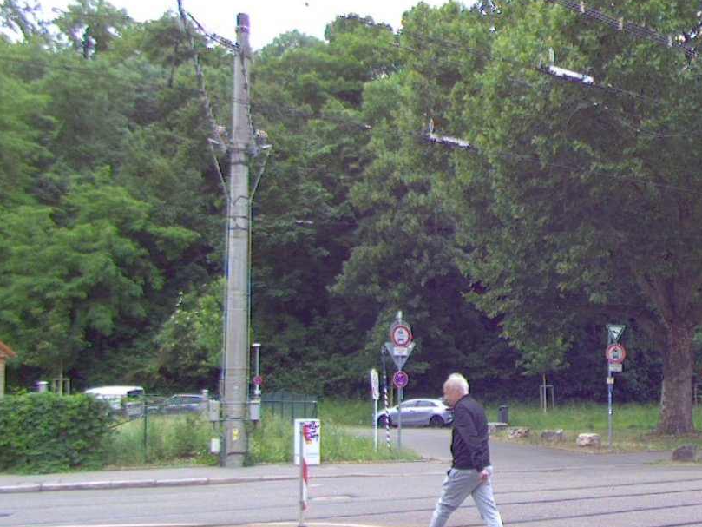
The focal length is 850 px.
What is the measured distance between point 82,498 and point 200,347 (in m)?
38.8

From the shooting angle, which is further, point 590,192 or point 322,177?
point 322,177

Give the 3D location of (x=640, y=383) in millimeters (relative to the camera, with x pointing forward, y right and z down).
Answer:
(49140, 17357, 6802)

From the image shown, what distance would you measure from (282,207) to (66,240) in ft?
41.7

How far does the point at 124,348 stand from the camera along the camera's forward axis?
174ft

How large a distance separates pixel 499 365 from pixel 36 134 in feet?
125

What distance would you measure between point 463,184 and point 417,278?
686 inches

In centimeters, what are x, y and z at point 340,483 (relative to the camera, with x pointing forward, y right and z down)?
(1502, -17, 366)

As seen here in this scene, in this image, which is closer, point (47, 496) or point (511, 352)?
point (47, 496)

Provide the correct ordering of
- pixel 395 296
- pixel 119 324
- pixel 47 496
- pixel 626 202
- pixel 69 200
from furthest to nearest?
pixel 69 200
pixel 119 324
pixel 395 296
pixel 626 202
pixel 47 496

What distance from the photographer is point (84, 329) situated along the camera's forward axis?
6094cm

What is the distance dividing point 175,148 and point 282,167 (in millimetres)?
8668

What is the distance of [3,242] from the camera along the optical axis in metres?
58.9

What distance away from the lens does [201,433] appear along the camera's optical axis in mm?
23337

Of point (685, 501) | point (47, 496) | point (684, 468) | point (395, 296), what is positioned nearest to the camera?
point (685, 501)

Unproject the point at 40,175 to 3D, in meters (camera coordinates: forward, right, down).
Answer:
(61.49, -19.17, -5.15)

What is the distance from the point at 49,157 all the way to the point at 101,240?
14233 millimetres

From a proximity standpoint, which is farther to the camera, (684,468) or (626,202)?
(626,202)

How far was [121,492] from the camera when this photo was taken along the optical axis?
48.8 feet

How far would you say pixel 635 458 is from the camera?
2000 centimetres

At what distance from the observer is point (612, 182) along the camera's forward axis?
25928 mm

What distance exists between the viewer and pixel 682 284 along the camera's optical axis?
28.0 m

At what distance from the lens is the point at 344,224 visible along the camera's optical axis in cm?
5373
